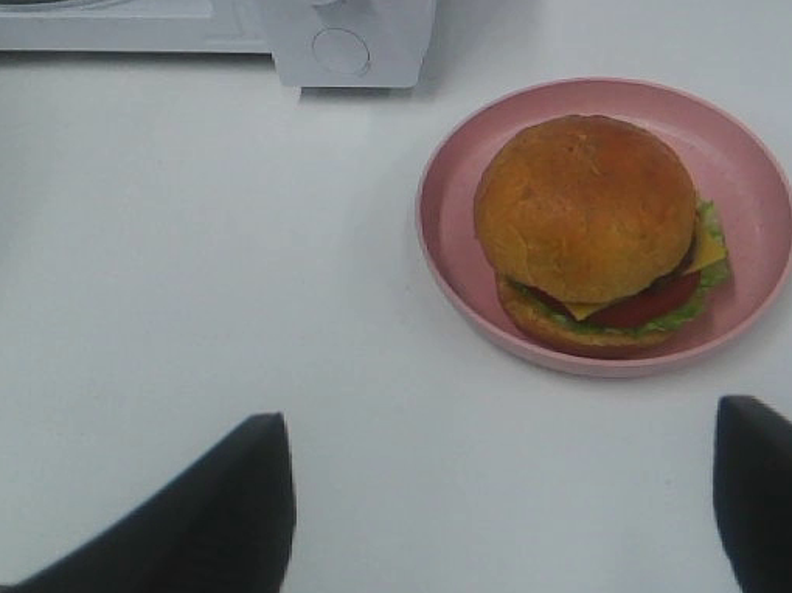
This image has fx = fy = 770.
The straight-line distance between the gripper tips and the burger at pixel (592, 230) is 22.6 centimetres.
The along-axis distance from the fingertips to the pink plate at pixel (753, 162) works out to 33.6 centimetres.
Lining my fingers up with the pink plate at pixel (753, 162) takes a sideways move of 15.9 centimetres right.
